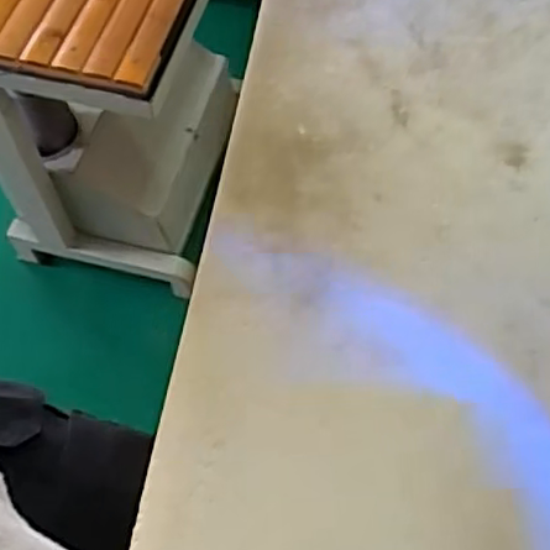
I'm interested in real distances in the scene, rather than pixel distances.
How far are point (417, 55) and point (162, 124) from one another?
0.683 m

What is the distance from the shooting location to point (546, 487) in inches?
13.04

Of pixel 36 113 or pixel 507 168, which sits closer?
pixel 507 168

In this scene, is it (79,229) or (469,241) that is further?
(79,229)

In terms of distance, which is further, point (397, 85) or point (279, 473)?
point (397, 85)

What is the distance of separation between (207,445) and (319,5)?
0.911 feet

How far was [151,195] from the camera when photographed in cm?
107.5

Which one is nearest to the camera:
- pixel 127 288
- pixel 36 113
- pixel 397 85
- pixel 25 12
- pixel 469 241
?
pixel 469 241

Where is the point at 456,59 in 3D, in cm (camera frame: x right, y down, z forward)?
(10.7, -12.7, 44.9)

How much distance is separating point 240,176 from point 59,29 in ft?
1.651

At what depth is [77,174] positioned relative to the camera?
41.25 inches

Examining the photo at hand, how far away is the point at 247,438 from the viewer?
0.346 metres

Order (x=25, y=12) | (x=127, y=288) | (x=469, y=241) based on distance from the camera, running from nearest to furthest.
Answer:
(x=469, y=241)
(x=25, y=12)
(x=127, y=288)

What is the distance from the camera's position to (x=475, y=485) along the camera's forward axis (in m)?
0.331

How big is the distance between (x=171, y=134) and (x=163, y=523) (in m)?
0.818

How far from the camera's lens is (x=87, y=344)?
1272 mm

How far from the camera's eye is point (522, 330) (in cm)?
36.3

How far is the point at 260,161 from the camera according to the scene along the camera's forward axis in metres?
0.416

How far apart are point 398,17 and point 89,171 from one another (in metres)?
0.663

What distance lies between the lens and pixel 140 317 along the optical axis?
4.079 feet

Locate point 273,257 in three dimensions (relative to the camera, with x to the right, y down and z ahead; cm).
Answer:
(-0.1, -0.9, 38.7)

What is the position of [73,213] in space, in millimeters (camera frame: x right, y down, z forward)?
(-283, -87, 1101)

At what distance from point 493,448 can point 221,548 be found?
121mm
